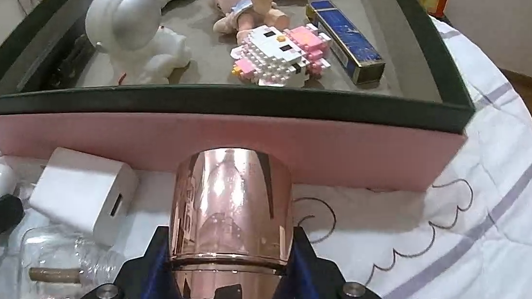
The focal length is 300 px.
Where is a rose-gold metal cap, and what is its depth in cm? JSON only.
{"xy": [232, 212], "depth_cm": 9.5}
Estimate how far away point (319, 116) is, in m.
0.100
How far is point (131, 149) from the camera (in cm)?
13.7
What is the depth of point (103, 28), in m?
0.137
